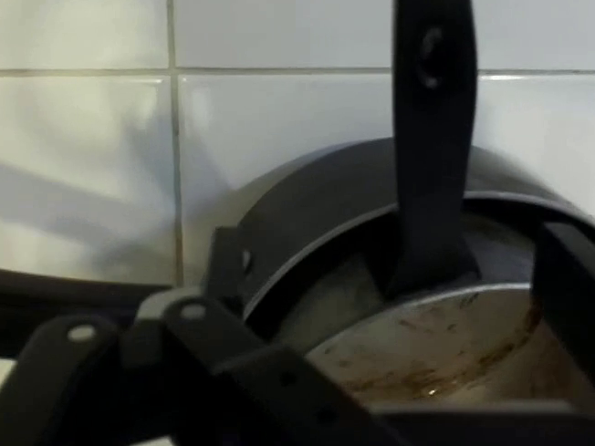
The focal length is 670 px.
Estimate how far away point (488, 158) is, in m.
0.30
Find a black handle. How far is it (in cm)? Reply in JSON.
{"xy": [434, 40], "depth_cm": 15.7}
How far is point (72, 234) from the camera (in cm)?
30.2
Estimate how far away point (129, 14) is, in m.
0.27
